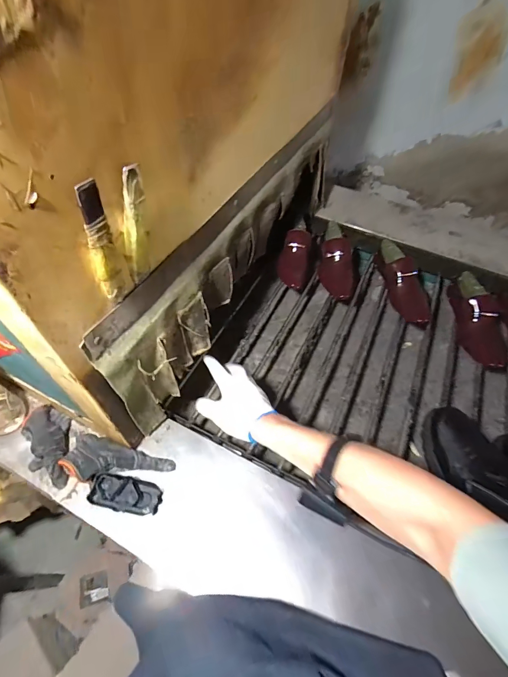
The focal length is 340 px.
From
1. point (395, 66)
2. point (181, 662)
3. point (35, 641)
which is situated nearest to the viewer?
point (181, 662)

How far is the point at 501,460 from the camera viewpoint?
1.881 feet

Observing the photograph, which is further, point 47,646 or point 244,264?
point 47,646

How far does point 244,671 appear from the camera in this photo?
375 millimetres

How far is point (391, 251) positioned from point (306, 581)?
2.643 ft

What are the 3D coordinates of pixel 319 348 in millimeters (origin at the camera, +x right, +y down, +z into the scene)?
(190, 29, 970)

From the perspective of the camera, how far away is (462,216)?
2.399m

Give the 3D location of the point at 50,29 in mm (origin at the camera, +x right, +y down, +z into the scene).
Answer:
(-142, -214, 233)

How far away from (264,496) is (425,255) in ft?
2.865

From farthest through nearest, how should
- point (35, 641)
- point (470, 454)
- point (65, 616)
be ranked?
point (65, 616), point (35, 641), point (470, 454)

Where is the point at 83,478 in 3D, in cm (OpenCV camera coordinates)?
(-28.1, 22.9, 55.2)

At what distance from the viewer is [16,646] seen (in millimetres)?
820

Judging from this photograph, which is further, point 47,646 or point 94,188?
point 47,646

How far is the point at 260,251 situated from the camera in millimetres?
805

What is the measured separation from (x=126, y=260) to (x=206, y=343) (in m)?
0.279

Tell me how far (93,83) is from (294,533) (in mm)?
643

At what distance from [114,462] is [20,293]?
1.248 feet

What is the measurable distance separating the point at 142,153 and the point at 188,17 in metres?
0.153

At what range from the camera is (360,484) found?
1.283ft

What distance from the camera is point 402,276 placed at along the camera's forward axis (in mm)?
893

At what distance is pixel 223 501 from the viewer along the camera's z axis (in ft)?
1.993

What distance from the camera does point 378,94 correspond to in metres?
1.911
